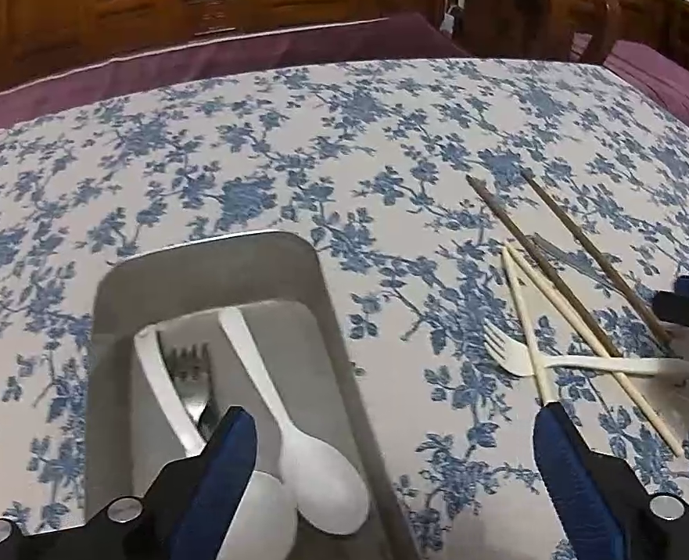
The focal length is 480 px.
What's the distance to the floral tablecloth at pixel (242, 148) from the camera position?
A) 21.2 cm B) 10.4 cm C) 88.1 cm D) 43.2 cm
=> D) 43.2 cm
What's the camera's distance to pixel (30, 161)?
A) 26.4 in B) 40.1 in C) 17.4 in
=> C) 17.4 in
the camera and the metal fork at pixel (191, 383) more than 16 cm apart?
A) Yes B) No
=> A) Yes
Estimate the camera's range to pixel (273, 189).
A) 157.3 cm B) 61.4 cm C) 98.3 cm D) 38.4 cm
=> D) 38.4 cm
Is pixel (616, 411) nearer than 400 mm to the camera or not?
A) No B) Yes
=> B) Yes
